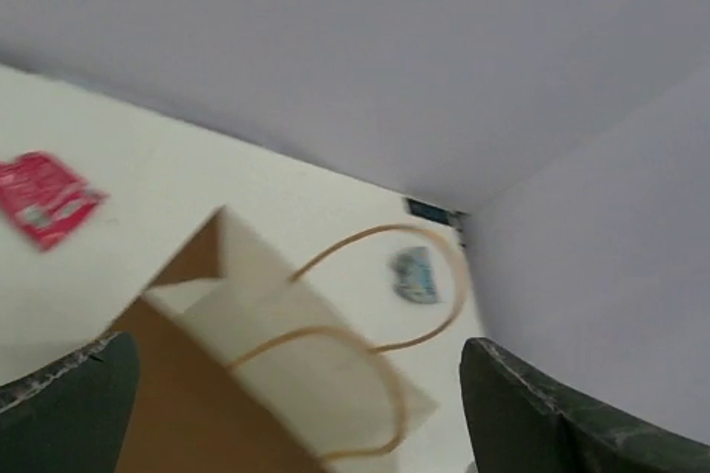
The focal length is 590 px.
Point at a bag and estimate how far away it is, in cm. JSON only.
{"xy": [273, 416], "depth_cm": 33.9}
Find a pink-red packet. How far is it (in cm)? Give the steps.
Pixel: (45, 198)
Edge pixels: (6, 163), (77, 225)
Size in the image = √((77 - 6)² + (225 - 163)²) = 94 px
True size ≈ 8.9 cm
Depth = focal length · true size / size in the image = 590 · 8.9 / 94 = 55.9 cm
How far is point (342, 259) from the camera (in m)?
0.825
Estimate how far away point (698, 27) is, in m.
0.733
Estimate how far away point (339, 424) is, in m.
0.365
